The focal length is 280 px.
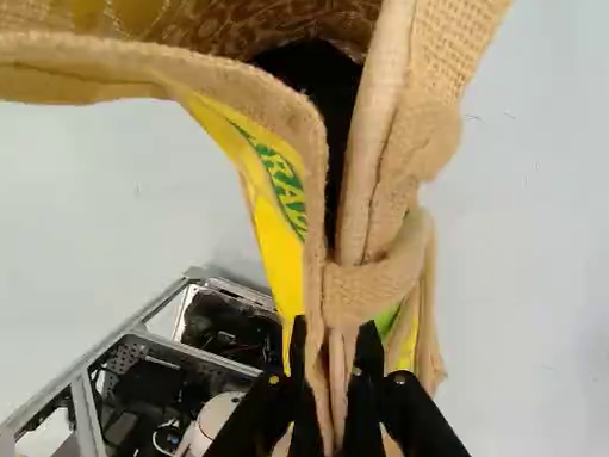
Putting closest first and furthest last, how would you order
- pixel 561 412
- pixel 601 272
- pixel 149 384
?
pixel 149 384 → pixel 601 272 → pixel 561 412

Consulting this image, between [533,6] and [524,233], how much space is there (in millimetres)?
480

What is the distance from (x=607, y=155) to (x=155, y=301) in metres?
1.040

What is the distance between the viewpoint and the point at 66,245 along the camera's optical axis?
810mm

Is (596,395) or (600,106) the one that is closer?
(600,106)

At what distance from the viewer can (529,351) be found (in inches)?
29.13

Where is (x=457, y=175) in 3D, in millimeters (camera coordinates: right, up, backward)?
(361, 123, -653)

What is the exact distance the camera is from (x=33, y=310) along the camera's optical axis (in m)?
0.874

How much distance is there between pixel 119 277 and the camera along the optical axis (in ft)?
2.687

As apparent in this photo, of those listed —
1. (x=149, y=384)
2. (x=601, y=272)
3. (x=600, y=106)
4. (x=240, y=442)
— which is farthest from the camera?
(x=601, y=272)

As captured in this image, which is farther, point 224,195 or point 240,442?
point 224,195

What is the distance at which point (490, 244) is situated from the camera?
0.681 metres

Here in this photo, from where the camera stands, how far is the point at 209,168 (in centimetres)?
72.0

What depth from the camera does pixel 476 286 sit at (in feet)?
2.342

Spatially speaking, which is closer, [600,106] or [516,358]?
[600,106]

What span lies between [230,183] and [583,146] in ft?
2.720

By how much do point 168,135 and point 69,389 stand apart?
53.8 centimetres

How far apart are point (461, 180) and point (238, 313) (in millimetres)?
621

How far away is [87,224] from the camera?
78.9 cm

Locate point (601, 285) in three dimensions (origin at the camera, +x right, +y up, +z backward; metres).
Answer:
(0.811, -0.152, -0.670)

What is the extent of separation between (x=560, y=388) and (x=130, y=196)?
1363mm

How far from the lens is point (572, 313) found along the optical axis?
2.288ft

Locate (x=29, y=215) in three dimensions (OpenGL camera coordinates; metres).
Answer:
(-0.701, 0.029, -0.798)
